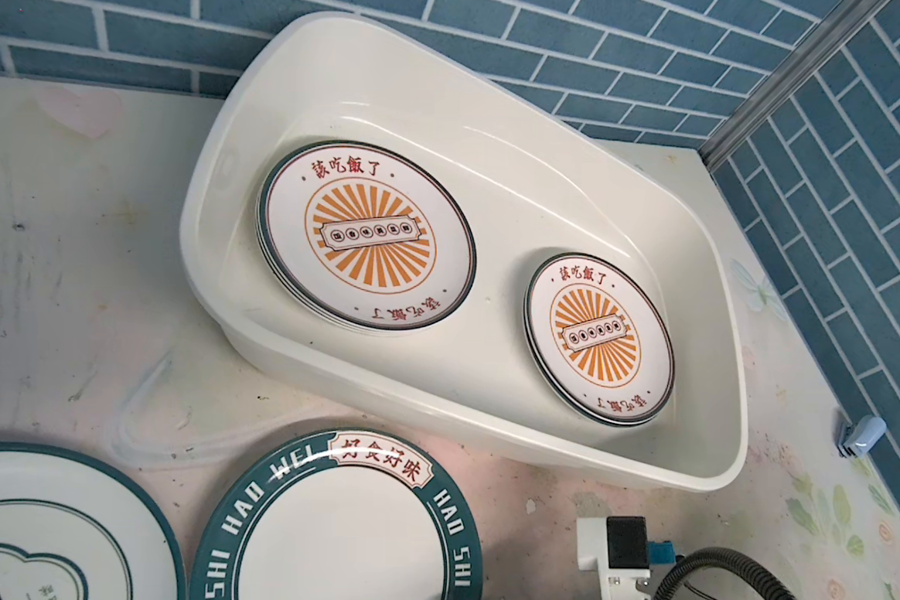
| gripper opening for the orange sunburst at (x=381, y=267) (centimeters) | 10.8 |
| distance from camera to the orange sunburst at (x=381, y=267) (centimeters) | 43.8 |
